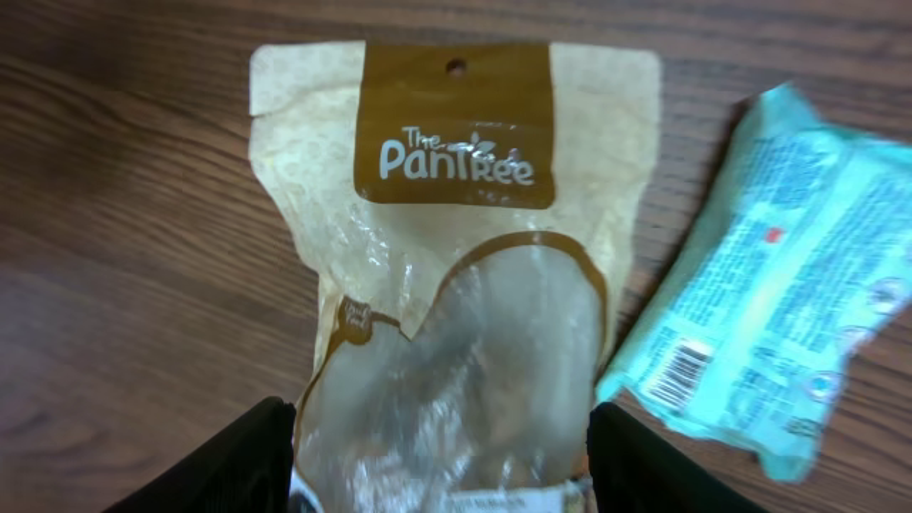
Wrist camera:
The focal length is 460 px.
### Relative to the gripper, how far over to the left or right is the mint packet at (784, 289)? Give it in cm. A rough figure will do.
11cm right

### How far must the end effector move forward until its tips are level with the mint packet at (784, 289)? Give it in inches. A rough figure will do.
3in

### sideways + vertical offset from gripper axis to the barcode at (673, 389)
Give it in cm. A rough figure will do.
8cm right, 5cm down

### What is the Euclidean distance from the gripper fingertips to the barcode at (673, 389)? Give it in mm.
113mm

